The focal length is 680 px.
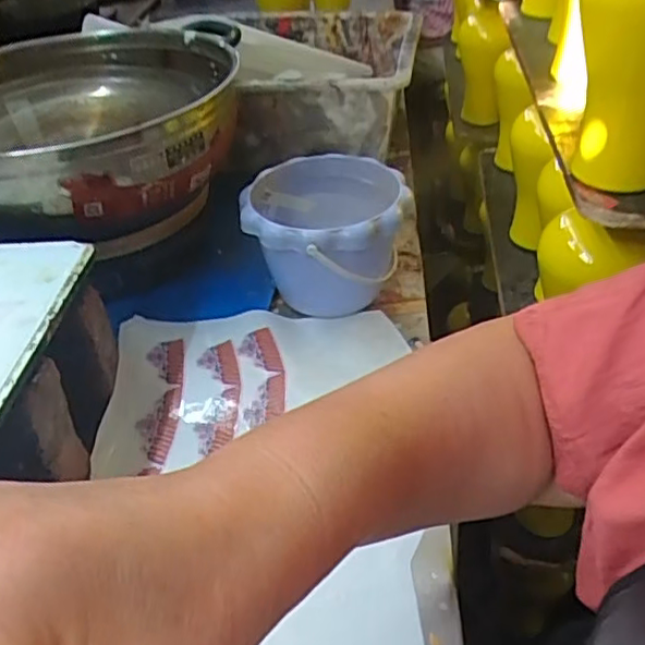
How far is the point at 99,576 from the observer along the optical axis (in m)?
0.148

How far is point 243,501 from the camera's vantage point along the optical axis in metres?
0.187

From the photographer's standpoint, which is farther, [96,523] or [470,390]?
[470,390]

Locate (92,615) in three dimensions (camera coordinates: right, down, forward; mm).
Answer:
(-50, 63, 147)

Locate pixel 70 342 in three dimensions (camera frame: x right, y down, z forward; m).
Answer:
(-0.192, 0.015, 0.515)

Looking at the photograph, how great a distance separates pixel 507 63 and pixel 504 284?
1.145ft

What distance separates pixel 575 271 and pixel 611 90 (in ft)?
0.532

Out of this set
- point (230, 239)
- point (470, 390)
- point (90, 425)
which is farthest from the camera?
point (230, 239)

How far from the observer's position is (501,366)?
0.308 m

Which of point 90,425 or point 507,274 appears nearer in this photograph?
point 90,425

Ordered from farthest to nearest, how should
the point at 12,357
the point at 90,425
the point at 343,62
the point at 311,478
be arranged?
the point at 343,62, the point at 90,425, the point at 12,357, the point at 311,478

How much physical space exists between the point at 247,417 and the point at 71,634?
1.385 feet

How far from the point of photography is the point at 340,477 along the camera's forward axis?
207mm

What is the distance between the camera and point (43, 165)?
54.3 centimetres

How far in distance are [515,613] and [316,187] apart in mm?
599

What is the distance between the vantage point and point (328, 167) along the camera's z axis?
693mm

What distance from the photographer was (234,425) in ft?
1.846

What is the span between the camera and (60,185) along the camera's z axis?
55.6cm

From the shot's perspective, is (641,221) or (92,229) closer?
(641,221)

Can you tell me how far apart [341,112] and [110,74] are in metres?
0.286

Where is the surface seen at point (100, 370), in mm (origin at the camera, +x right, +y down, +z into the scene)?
(-176, 39, 538)

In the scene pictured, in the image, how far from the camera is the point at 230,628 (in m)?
0.165

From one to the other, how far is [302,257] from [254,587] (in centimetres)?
43.7
